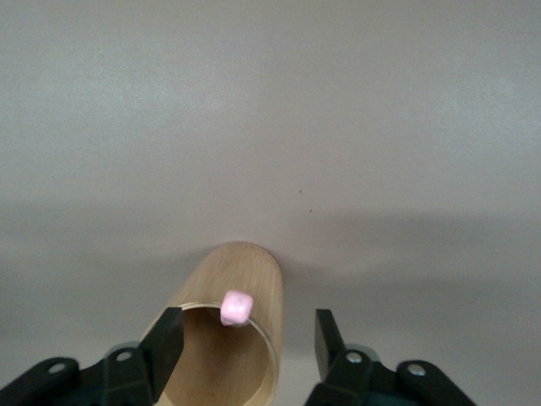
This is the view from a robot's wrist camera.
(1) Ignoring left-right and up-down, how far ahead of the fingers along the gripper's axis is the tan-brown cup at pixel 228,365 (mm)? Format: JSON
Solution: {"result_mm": 66}
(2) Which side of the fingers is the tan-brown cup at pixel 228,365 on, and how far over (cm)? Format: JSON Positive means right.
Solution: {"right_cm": -2.0}
